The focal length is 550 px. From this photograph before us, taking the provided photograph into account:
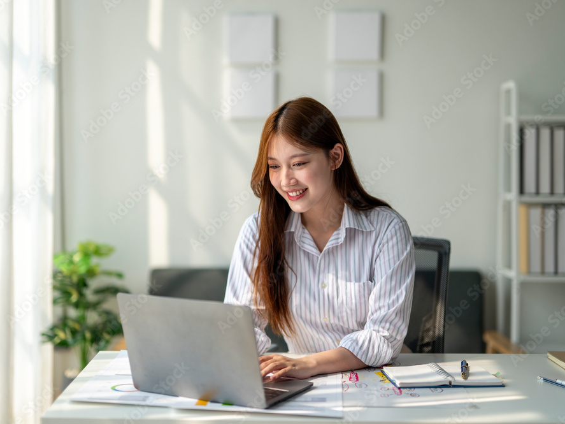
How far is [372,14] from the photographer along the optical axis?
2642mm

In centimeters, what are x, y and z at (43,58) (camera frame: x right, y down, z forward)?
(-112, -72, 258)

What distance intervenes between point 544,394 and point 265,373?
57 cm

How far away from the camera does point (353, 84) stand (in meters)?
2.67

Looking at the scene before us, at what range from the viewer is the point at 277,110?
59.3 inches

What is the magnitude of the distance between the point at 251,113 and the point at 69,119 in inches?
35.7

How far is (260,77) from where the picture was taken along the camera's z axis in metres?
2.68

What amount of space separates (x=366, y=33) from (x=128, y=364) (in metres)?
1.97

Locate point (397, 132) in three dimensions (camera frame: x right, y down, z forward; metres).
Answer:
(0.56, -0.39, 2.70)

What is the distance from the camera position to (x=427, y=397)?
1.09 m

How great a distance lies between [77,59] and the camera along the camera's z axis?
2718mm

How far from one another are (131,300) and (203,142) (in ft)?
5.80

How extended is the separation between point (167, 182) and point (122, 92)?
49cm

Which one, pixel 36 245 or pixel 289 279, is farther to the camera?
pixel 36 245

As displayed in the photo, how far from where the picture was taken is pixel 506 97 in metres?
2.67

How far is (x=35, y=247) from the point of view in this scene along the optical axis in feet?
7.82

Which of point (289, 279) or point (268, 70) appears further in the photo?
point (268, 70)

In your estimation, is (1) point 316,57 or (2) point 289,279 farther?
(1) point 316,57

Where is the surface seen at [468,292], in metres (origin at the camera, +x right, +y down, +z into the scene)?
(0.89, 0.39, 2.63)

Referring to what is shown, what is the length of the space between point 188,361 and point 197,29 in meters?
2.04

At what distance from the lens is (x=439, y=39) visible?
267 cm
